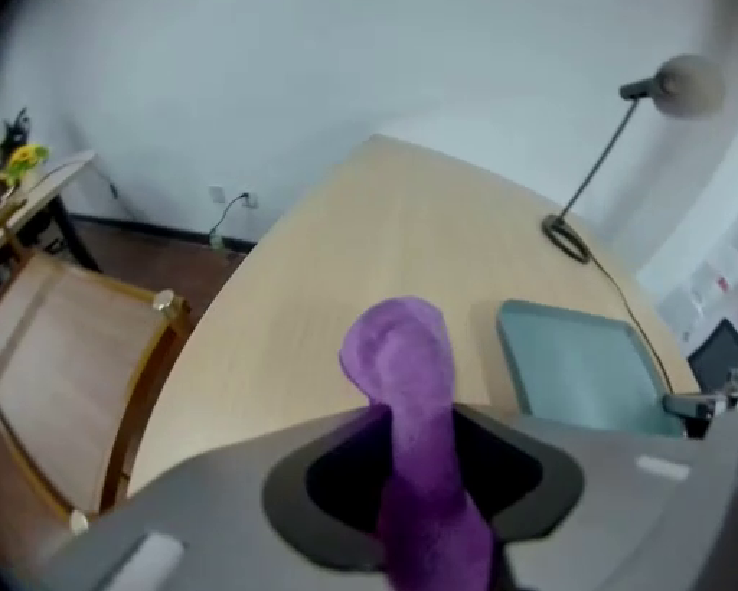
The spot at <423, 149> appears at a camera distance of 25.7 in.
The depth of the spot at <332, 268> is 7.7 in.
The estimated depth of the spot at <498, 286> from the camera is 8.7 in.
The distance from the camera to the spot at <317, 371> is 5.3 in.
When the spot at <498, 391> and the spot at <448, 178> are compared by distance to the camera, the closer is the spot at <498, 391>.
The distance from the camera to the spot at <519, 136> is 22.5 in.
